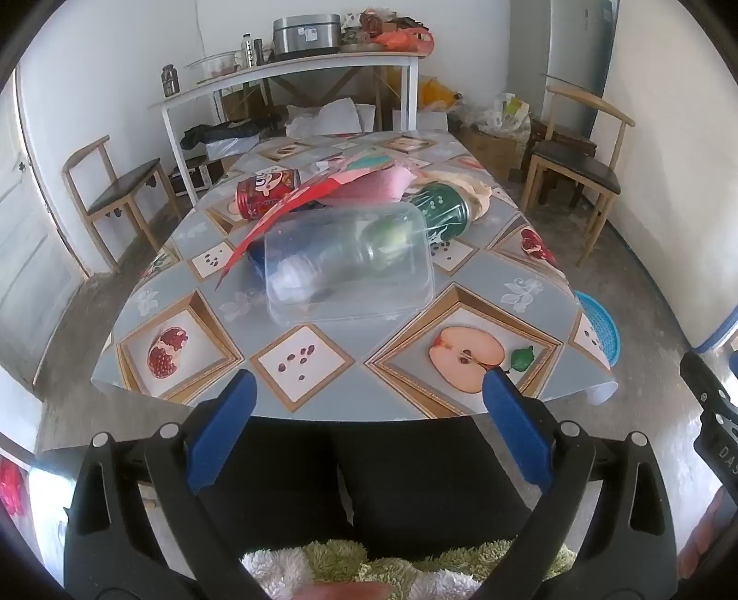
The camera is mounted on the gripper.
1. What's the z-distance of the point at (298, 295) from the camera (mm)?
About 239 mm.
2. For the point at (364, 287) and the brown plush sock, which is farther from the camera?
Can't see any brown plush sock.
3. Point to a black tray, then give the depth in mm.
Can't see any black tray.
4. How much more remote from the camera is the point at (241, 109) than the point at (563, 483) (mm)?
About 1396 mm.
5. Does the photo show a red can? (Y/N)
Y.
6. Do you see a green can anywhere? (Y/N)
Y.
